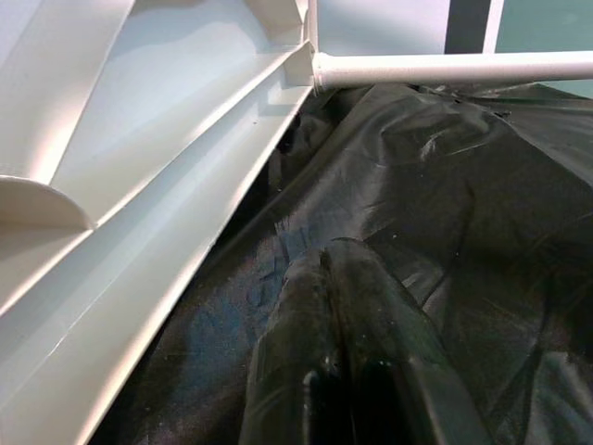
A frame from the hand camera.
lens-to-spot at x=373, y=284 distance:
70 mm
est. distance the spot at x=394, y=286 to the spot at x=372, y=286:
5 mm
the spot at x=394, y=286 depth:
71 mm
the spot at x=377, y=303 distance from lens:
65 mm
depth of the spot at x=412, y=309:
66 mm
3D dist the spot at x=345, y=248 to the spot at x=412, y=309:
22 mm
the spot at x=387, y=290 z-depth:
68 mm
